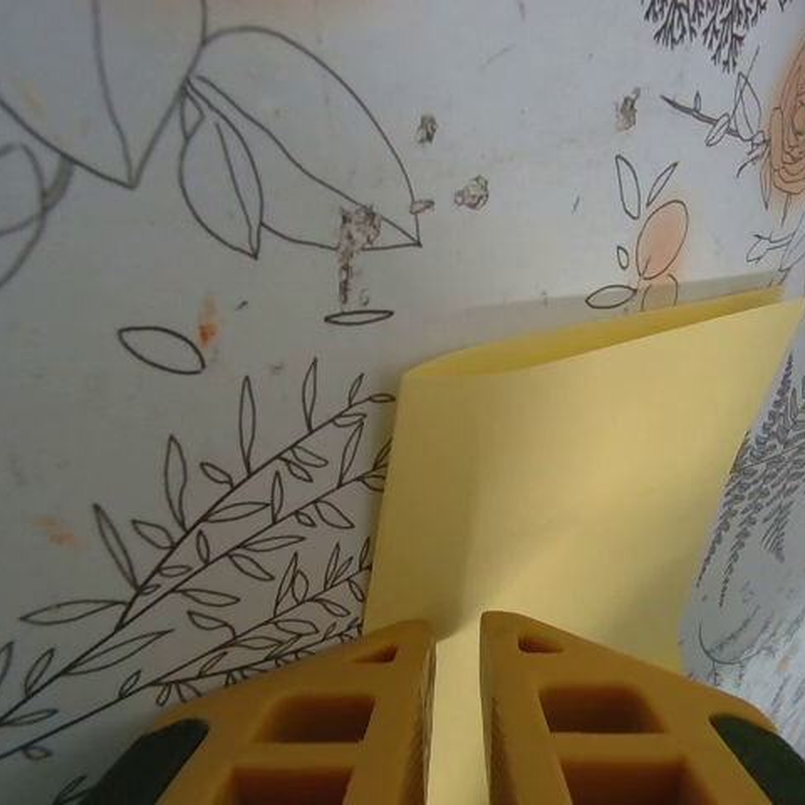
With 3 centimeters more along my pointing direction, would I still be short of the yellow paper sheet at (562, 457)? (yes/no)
no
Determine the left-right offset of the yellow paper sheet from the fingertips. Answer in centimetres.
Should be 1.5 centimeters to the right.
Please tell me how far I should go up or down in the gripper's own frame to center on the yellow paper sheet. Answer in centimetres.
Approximately 2.3 centimeters up.
